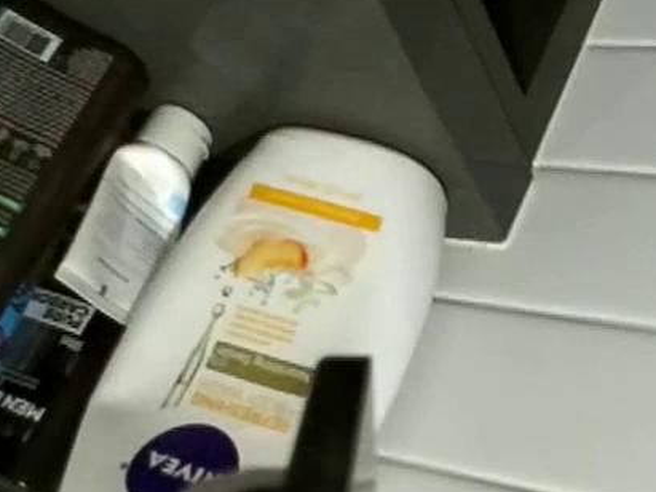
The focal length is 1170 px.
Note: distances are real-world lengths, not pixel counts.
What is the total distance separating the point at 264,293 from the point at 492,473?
0.110 meters

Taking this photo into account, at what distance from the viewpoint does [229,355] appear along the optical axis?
43.3cm

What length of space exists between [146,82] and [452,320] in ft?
0.535

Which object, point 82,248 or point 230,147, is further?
point 230,147

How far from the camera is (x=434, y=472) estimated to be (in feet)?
1.467

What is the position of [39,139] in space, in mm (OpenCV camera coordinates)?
(-109, -40, 468)

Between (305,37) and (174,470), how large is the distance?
0.550 feet

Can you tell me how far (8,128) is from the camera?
46.5 cm

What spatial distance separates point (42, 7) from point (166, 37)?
51 mm

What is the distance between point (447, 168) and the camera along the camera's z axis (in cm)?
48.2

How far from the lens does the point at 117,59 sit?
0.494 metres

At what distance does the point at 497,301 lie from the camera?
48.8 cm

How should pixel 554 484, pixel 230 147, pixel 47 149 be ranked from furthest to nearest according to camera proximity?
1. pixel 230 147
2. pixel 47 149
3. pixel 554 484

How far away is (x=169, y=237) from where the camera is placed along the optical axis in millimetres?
495

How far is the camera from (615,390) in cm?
43.4

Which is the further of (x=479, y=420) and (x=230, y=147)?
(x=230, y=147)

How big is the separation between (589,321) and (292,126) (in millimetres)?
150

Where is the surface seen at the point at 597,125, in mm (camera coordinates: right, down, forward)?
(123, -55, 526)

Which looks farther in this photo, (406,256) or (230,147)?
(230,147)

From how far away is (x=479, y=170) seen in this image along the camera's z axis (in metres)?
0.484

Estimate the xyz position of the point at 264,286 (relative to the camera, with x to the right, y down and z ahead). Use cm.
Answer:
(-2.3, 1.6, 44.9)

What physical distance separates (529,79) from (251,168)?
0.434ft

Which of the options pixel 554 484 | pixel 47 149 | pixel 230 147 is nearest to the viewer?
pixel 554 484
